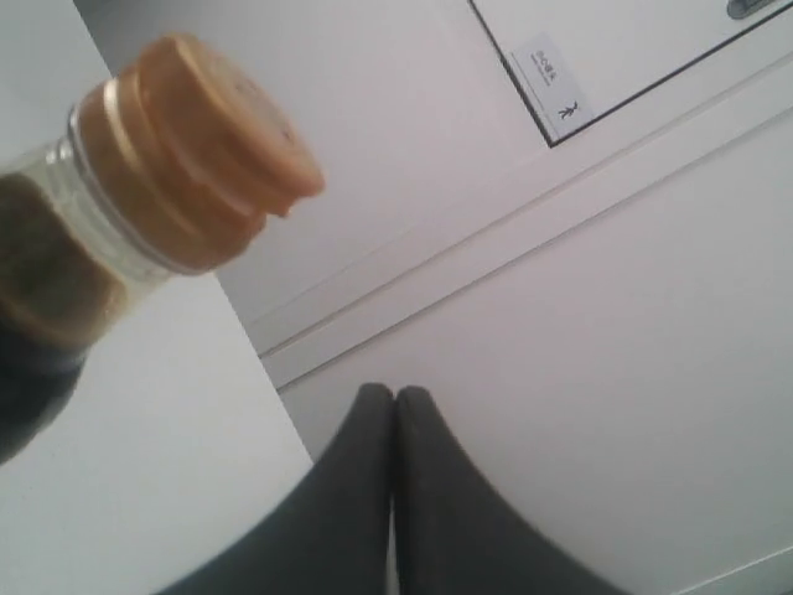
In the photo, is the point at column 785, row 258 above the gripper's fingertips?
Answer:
Yes.
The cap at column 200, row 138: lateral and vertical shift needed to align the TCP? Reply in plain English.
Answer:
3.4 centimeters left and 5.6 centimeters up in the gripper's own frame.
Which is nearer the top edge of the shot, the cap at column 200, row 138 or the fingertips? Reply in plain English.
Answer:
The cap at column 200, row 138 is nearer the top of the shot than the fingertips.
